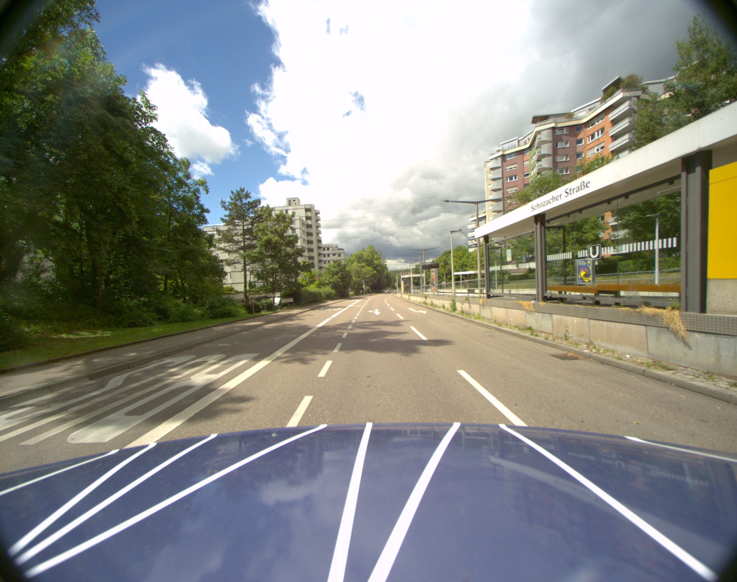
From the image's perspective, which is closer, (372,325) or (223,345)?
(223,345)

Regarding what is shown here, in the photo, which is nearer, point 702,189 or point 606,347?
point 702,189

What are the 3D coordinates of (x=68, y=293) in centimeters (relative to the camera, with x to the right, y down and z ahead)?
(-1604, -1, 1377)

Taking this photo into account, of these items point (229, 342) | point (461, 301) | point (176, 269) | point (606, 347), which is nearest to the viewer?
point (606, 347)

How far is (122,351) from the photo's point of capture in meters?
7.66

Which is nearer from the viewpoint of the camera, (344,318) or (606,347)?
(606,347)

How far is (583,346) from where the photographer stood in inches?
236

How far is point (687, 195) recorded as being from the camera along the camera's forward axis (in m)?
3.92

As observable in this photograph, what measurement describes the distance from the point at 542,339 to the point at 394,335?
4.50 meters

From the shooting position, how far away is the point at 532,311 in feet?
25.6

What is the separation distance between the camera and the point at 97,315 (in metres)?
12.5

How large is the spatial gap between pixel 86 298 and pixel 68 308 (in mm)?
2536

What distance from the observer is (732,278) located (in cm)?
349

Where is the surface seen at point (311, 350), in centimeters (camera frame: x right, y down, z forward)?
(-171, 165, 756)

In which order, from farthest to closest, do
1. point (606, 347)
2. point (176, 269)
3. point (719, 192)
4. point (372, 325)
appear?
point (176, 269)
point (372, 325)
point (606, 347)
point (719, 192)

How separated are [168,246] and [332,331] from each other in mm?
13088

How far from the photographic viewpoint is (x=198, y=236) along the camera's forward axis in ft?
66.6

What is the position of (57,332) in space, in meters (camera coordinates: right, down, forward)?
(-12.38, 1.54, 10.24)

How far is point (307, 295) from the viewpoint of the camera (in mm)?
29214

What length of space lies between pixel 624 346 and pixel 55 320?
19342 mm

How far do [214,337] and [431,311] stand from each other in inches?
514

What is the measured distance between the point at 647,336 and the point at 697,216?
6.74 feet

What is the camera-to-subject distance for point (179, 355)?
290 inches
